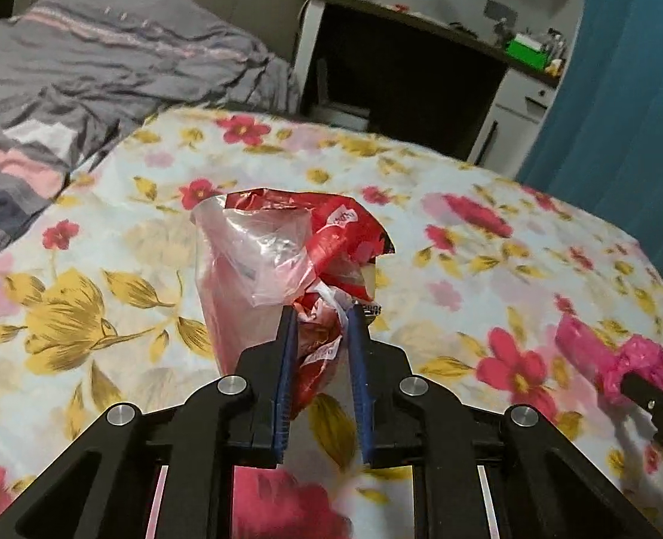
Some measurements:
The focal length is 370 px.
1. Compare the depth of the surface at column 582, row 226 and the surface at column 407, row 449. Which is farther? Answer in a sentence.
The farther one is the surface at column 582, row 226.
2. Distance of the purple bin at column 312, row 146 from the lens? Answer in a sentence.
I'd need a view that shows the purple bin, and this one doesn't.
